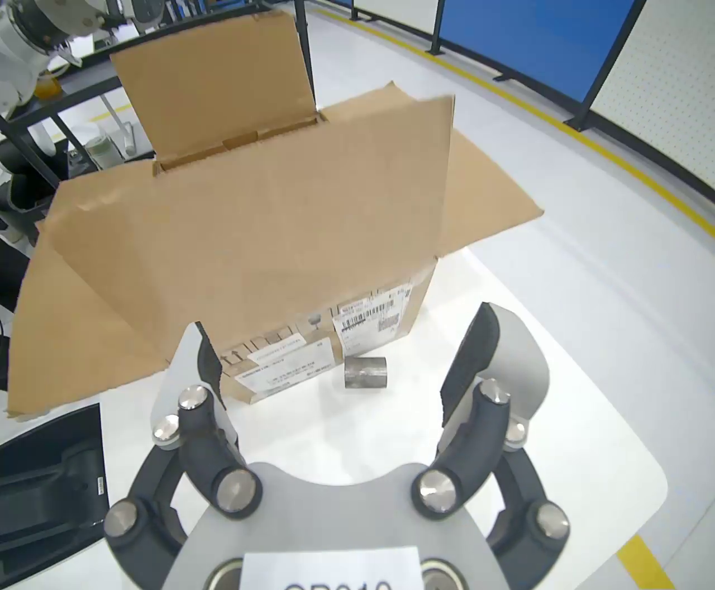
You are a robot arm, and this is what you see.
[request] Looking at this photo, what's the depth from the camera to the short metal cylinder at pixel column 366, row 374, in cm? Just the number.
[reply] 31.0
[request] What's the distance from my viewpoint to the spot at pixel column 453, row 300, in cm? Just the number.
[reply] 38.5
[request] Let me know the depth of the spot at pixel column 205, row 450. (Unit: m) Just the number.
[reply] 0.069
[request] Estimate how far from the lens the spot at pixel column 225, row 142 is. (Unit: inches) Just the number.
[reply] 14.0
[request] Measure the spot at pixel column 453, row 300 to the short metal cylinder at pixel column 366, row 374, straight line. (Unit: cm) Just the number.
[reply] 17.1
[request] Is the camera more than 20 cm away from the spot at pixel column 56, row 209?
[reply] yes
